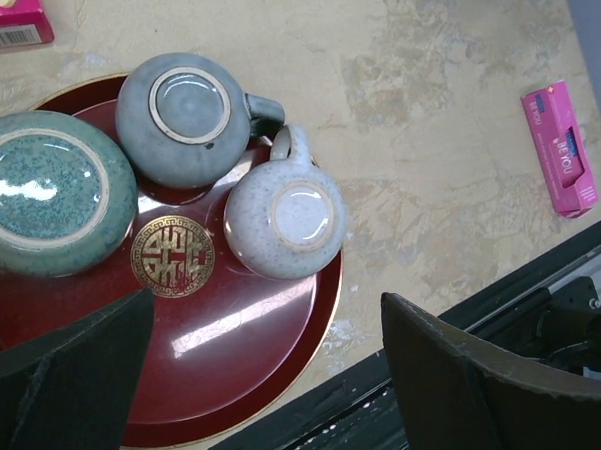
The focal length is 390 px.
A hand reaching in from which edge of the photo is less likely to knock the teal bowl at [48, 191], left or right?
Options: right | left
right
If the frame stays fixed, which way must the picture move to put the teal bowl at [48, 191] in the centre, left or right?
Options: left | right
right
